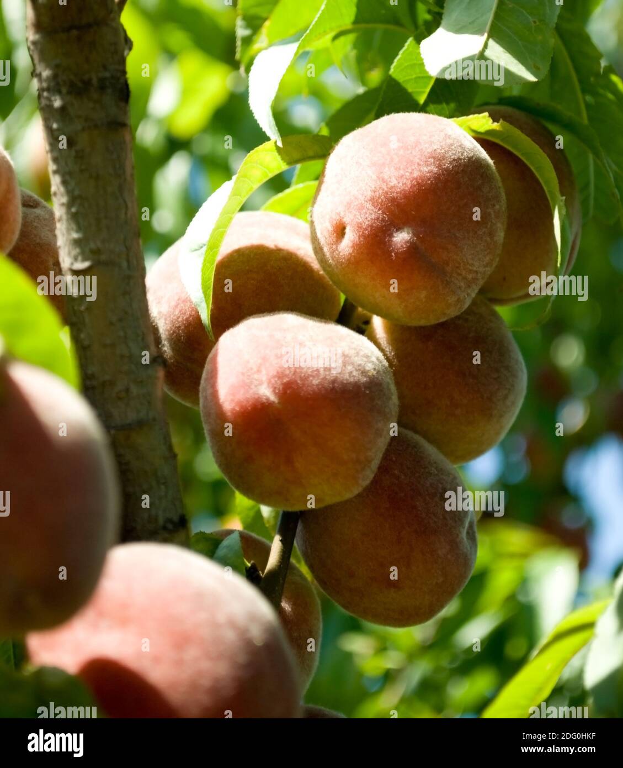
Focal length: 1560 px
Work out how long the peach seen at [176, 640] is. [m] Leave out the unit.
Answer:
0.069
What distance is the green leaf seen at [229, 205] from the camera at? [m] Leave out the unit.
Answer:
0.555
